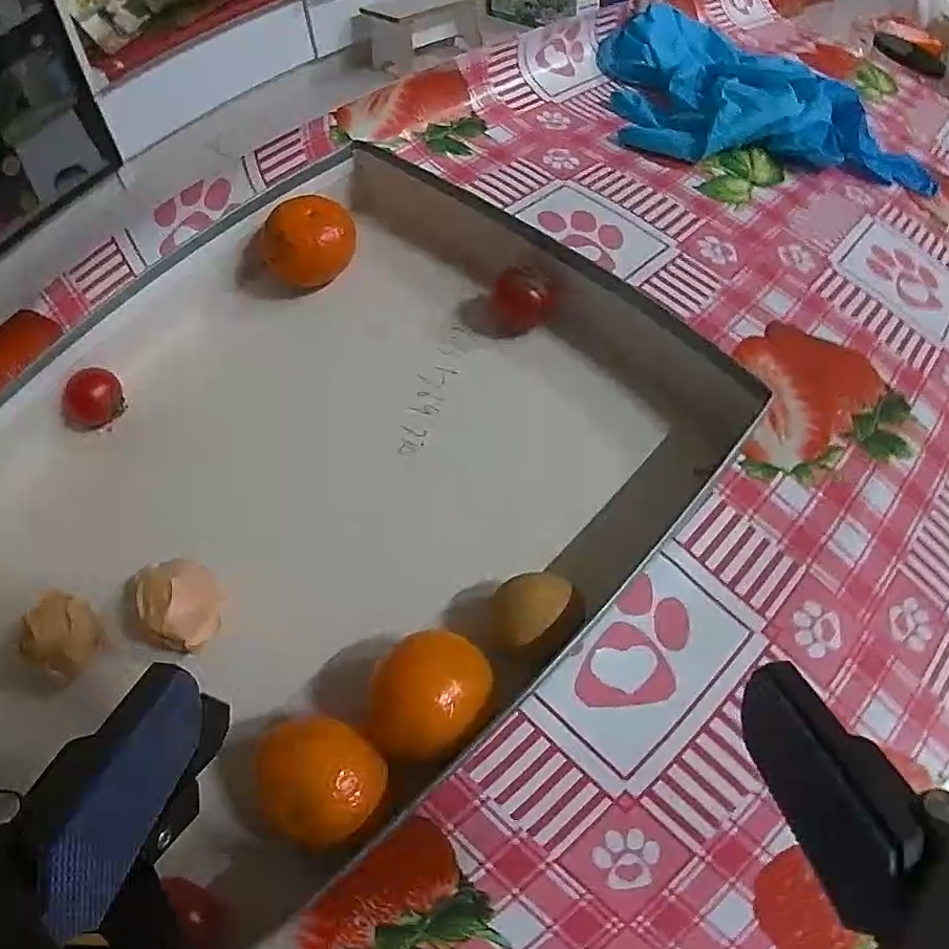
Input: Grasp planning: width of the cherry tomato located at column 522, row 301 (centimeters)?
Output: Best guess: 2.5 cm.
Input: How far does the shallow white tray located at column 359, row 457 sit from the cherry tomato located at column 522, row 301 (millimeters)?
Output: It's about 81 mm.
